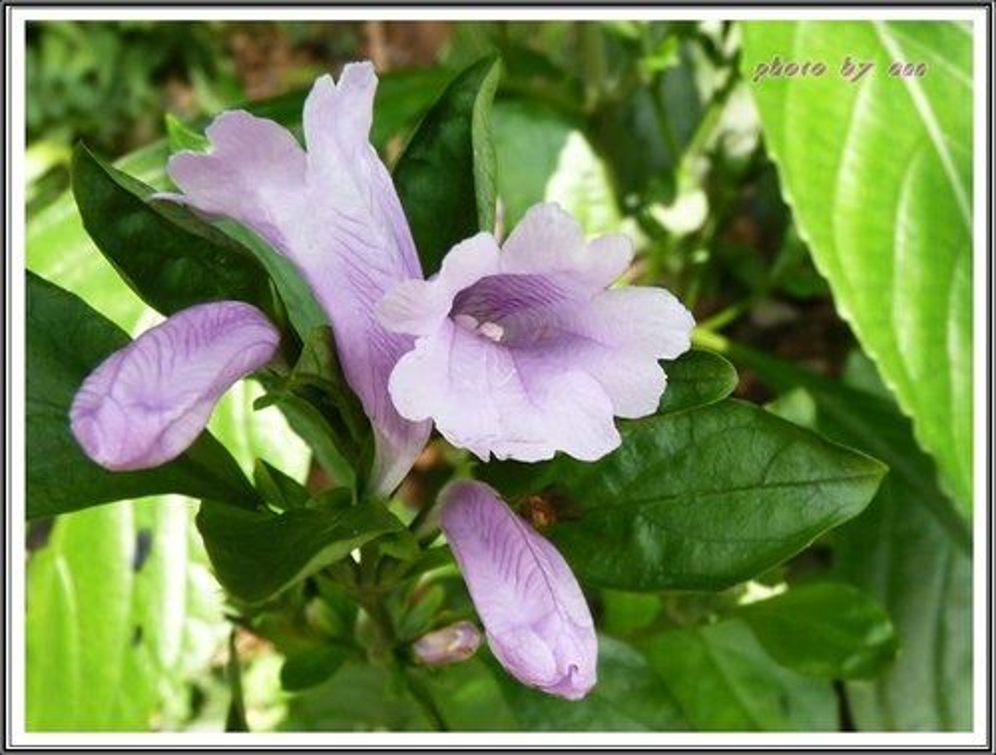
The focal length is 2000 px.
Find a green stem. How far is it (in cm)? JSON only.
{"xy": [375, 606], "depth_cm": 19.9}
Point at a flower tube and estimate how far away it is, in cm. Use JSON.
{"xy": [323, 232], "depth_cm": 16.8}
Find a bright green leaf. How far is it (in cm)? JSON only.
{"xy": [887, 202], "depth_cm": 24.2}
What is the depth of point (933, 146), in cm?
24.6
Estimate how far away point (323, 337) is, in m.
0.170
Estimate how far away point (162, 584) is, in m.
0.240
